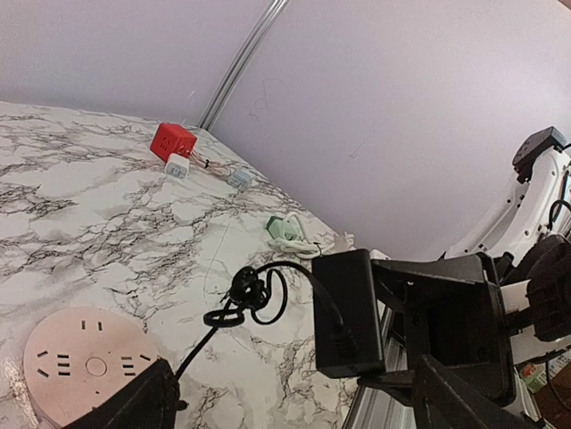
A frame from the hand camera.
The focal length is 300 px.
Query: Estimate depth: the round socket near (85, 365).
A: 7.1 centimetres
B: 14.7 centimetres
C: 30.6 centimetres
Result: B
Query: Estimate the real-world distance between the round socket near (85, 365) and point (273, 204).
A: 30.6 centimetres
B: 54.5 centimetres
C: 17.1 centimetres
Result: B
Query: please estimate depth for point (265, 334)
A: 16.9 centimetres
B: 31.6 centimetres
Result: B
